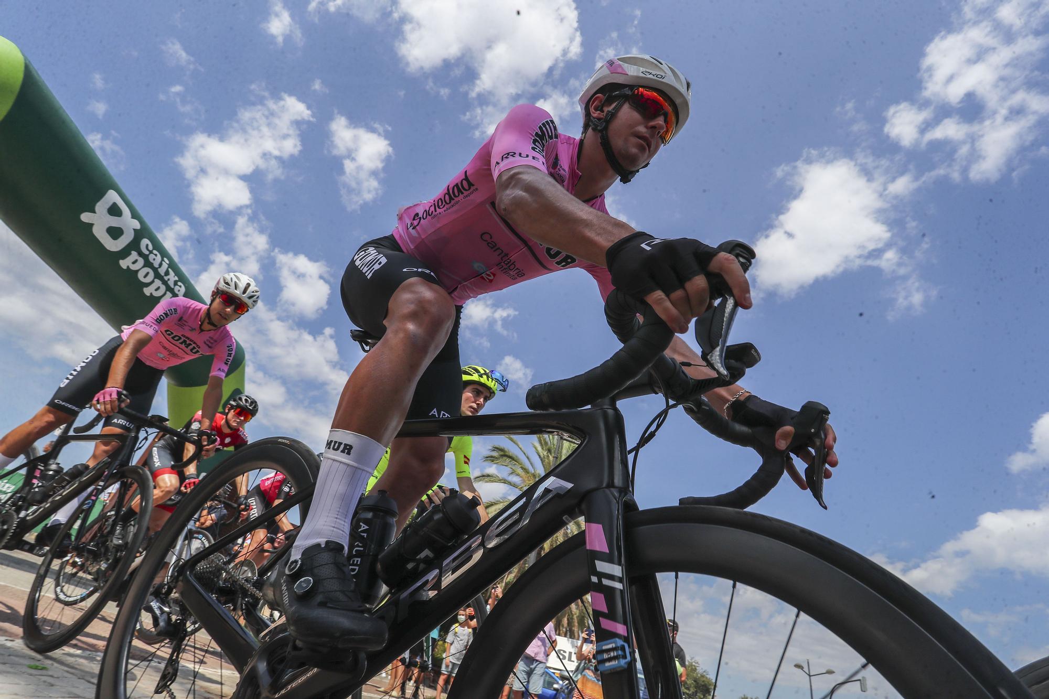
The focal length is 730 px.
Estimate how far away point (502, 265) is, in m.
1.382
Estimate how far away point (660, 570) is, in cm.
86.1
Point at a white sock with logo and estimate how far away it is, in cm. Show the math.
Location: (338, 488)
Edges: (297, 557), (362, 434)
Span in pixels = √((362 − 297)² + (557 − 434)²) = 139 px
Real span ≈ 20.3 cm
Depth = focal length × real span / span in pixels = 730 × 20.3 / 139 = 106.6 cm
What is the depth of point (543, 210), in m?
0.938
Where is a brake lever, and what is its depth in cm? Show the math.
Location: (720, 311)
Edges: (709, 366), (736, 240)
Span in pixels = √((736 − 709)² + (366 − 240)²) = 129 px
Real span ≈ 12.9 cm
Depth = focal length × real span / span in pixels = 730 × 12.9 / 129 = 73.0 cm
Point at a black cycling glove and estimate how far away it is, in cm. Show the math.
Location: (655, 262)
Edges: (608, 268), (713, 257)
Span in pixels = √((713 − 608)² + (268 − 257)²) = 106 px
Real span ≈ 11.0 cm
Depth = focal length × real span / span in pixels = 730 × 11.0 / 106 = 75.8 cm
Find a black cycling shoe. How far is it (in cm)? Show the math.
Location: (326, 602)
Edges: (297, 558), (361, 649)
Span in pixels = √((361 − 297)² + (649 − 558)²) = 111 px
Real span ≈ 14.7 cm
Depth = focal length × real span / span in pixels = 730 × 14.7 / 111 = 96.7 cm
